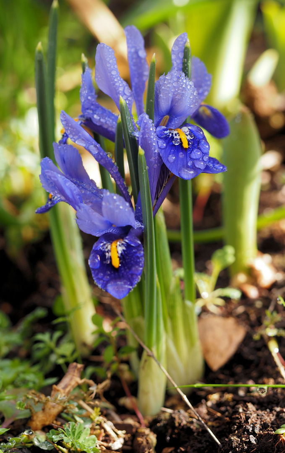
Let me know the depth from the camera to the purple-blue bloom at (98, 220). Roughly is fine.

173 mm.

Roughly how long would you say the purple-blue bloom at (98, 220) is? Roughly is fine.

55 mm.

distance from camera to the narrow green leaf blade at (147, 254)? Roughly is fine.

187 mm.

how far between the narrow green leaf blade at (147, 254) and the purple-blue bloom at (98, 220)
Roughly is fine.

25 mm.

